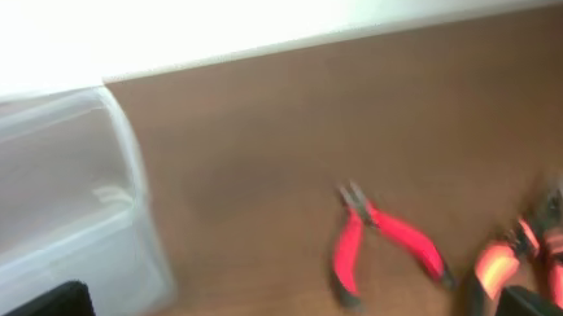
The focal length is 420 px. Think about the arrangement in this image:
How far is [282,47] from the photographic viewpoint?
602 millimetres

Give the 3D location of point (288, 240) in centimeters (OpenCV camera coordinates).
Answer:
(0.6, 6.3, 32.4)

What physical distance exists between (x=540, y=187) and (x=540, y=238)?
0.217 feet

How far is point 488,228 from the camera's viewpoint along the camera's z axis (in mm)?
303

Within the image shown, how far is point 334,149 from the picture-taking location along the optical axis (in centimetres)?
40.2

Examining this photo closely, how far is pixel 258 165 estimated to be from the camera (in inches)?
15.72

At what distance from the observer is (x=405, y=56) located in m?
0.529

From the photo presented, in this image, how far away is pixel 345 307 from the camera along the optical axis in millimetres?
272

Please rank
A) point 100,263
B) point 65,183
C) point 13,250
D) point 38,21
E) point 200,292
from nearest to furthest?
1. point 100,263
2. point 200,292
3. point 13,250
4. point 65,183
5. point 38,21

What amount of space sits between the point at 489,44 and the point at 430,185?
0.922 ft

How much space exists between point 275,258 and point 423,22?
44.8 centimetres

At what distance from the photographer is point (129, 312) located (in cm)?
28.8

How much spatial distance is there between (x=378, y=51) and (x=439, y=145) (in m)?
0.211

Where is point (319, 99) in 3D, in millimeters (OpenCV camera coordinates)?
(44, -67, 476)

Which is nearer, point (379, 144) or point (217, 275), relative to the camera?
point (217, 275)

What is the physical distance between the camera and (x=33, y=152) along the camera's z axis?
0.376 m

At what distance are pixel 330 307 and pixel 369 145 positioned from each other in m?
0.173

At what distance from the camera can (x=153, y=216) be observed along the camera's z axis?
0.367 metres

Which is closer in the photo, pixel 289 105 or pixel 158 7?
pixel 289 105

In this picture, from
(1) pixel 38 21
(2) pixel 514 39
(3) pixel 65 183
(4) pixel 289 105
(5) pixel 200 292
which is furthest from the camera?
(1) pixel 38 21

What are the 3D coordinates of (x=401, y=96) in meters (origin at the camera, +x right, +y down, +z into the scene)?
(0.132, -0.068, 0.457)

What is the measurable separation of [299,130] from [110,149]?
0.181 metres

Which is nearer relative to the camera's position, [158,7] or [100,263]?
[100,263]
